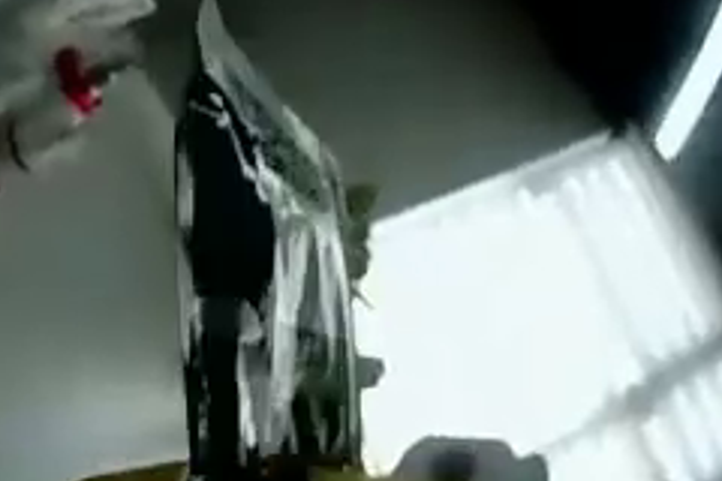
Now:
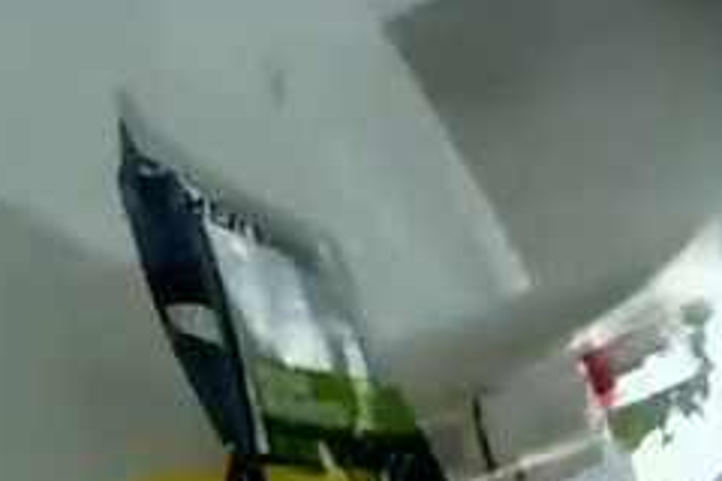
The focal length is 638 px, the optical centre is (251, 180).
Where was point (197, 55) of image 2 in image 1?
out of view
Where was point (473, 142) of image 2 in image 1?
[182, 77]
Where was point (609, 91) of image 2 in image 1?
[318, 38]
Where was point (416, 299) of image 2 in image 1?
hidden
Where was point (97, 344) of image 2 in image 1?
out of view
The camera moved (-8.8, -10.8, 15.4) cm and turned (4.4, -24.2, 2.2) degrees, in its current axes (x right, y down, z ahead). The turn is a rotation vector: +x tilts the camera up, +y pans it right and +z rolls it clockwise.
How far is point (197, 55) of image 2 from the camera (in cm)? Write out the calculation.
In image 1: out of view, so can't triangulate
Depth ≈ 33.9 cm
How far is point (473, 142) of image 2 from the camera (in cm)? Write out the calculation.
In image 1: (182, 77)
Lens distortion: too large to triangulate
Depth ≈ 294.4 cm
